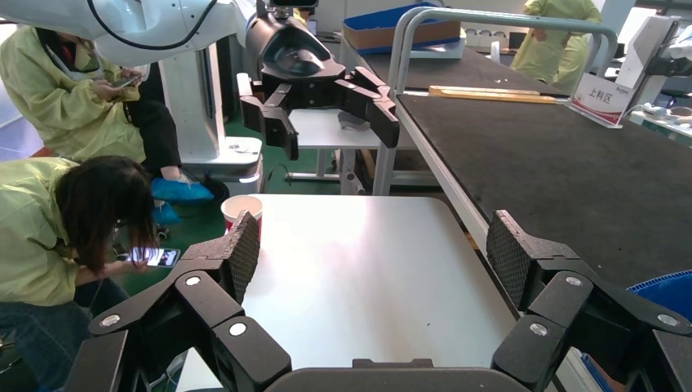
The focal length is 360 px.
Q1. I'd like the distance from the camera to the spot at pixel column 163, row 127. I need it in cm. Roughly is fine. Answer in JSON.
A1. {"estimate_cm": 165}

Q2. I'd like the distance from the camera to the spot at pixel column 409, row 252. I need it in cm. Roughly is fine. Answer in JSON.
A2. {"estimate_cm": 80}

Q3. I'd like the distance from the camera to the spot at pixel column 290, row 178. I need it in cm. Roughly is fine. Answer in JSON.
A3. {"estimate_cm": 259}

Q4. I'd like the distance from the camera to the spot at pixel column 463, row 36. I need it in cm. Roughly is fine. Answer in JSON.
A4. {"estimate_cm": 175}

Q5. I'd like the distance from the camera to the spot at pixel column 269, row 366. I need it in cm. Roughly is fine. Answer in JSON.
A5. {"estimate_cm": 7}

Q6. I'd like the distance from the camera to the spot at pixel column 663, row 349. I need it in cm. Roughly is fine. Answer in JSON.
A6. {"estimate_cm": 8}

